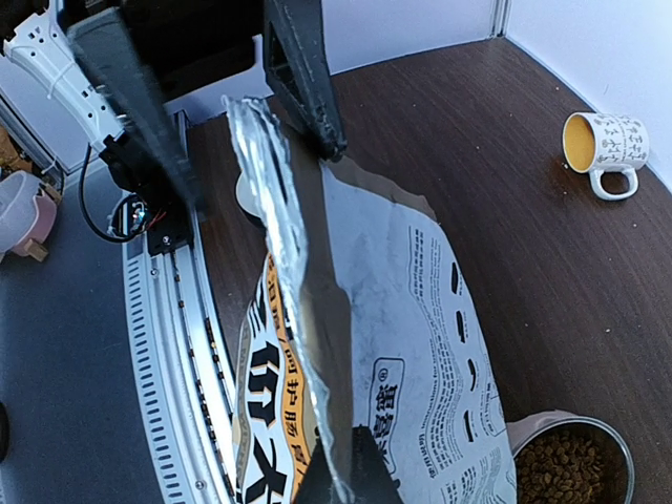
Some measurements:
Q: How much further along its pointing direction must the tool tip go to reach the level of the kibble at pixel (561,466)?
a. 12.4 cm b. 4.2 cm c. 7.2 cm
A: c
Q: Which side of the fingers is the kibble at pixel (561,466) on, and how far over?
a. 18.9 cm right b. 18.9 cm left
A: a
